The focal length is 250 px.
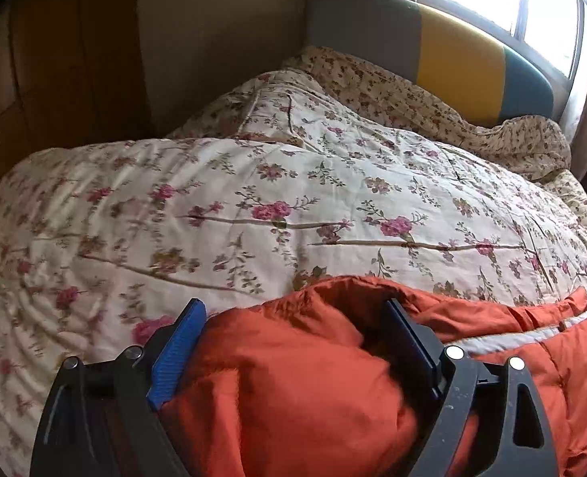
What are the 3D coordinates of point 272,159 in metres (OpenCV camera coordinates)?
(-0.021, -0.078, 0.235)

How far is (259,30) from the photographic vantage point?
82.8 cm

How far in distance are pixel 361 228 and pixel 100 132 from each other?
1364mm

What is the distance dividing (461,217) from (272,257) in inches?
7.51

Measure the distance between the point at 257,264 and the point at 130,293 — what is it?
88mm

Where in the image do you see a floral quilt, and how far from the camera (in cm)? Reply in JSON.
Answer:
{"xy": [254, 210], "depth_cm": 18.6}

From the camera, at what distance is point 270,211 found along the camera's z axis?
7.37 inches

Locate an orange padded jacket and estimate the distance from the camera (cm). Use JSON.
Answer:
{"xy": [294, 391], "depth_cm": 6.4}

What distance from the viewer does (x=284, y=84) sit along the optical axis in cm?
47.8

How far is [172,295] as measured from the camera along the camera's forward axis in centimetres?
13.5

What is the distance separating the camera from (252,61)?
3.142 ft

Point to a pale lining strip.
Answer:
(515, 337)

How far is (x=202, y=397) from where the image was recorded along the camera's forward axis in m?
0.062

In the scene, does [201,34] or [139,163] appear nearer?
[139,163]

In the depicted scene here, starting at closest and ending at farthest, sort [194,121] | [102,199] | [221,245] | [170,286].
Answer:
[170,286]
[221,245]
[102,199]
[194,121]

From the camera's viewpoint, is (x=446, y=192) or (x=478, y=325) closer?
(x=478, y=325)

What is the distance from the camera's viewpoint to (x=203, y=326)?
0.339 ft

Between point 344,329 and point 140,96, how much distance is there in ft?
5.341

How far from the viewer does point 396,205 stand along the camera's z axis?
20.2cm

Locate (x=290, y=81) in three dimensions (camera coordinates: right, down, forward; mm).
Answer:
(-6, -375, 502)
